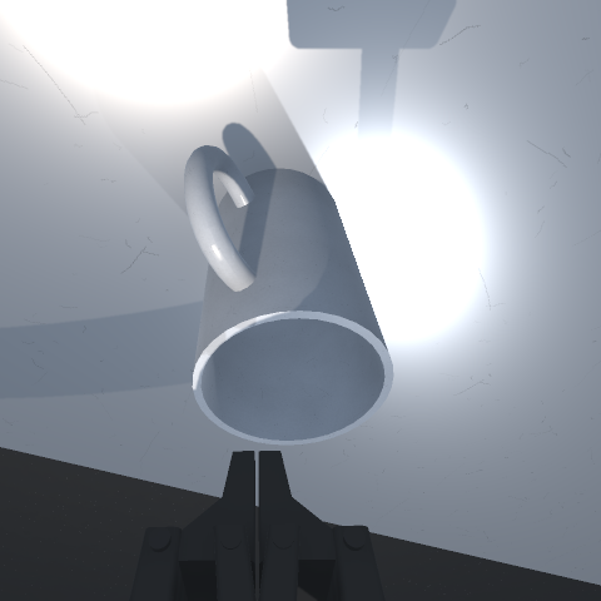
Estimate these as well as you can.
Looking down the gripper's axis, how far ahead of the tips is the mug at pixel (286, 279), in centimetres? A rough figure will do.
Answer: 5 centimetres
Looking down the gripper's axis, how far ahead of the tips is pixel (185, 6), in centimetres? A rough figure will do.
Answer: 14 centimetres
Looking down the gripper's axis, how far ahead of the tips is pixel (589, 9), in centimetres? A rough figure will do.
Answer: 15 centimetres
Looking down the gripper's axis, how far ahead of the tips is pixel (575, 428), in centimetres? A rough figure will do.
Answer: 16 centimetres
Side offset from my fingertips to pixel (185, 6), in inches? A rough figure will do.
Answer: 1 inch left
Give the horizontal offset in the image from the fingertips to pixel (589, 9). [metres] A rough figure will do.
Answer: 0.14 metres right
